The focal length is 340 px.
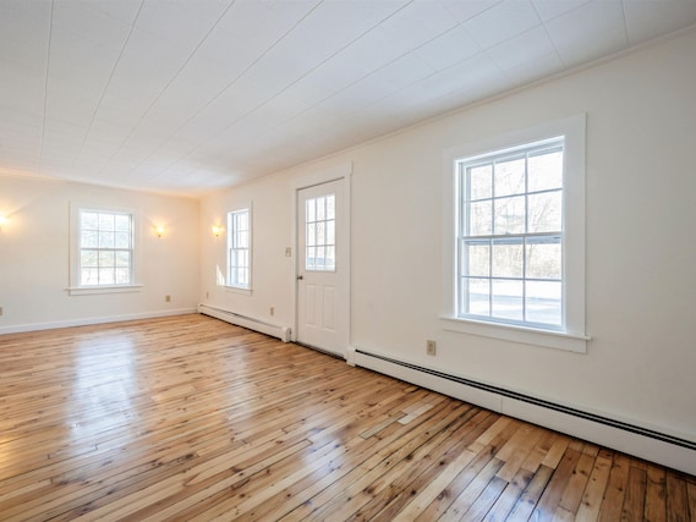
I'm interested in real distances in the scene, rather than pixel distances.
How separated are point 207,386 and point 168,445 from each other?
974 mm

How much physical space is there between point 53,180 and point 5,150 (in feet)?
5.24

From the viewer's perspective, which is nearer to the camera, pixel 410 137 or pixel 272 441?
pixel 272 441

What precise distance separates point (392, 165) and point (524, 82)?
1.32 meters

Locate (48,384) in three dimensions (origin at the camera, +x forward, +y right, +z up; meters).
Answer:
(3.08, -2.75, -1.13)

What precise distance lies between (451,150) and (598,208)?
1181 millimetres

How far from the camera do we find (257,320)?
17.4 ft

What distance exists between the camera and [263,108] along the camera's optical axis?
283 cm

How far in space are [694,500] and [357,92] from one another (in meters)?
3.07

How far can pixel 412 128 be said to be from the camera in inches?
127

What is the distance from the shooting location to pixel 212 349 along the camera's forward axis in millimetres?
4332

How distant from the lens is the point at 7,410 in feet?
8.43

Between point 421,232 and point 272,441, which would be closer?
point 272,441

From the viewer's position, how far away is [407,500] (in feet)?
5.50

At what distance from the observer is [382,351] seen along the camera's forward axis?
11.5 feet

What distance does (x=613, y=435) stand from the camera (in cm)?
212

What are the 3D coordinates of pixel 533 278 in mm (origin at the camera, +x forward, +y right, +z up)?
(2542, 1387, -128)

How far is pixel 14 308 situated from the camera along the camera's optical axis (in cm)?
504

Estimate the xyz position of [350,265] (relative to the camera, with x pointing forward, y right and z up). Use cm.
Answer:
(384, 3, -6)

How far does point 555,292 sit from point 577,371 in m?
0.54

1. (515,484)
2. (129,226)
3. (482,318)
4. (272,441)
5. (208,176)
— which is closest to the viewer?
(515,484)

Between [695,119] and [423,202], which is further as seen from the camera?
[423,202]

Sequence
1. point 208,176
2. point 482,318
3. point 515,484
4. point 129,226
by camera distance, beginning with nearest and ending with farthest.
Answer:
point 515,484 → point 482,318 → point 208,176 → point 129,226
